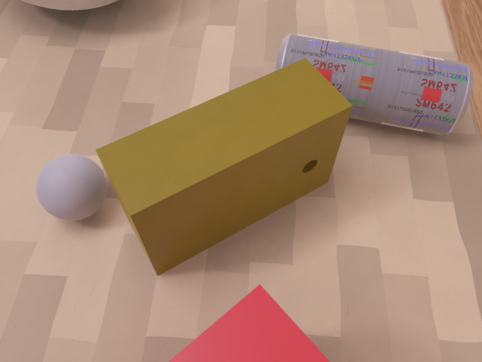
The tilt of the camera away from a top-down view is 33 deg.
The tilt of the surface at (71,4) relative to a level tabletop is 50 deg.
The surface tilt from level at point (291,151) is 90 deg.
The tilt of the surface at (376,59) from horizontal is 5 deg.
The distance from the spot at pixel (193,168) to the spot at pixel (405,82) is 6.6 inches.
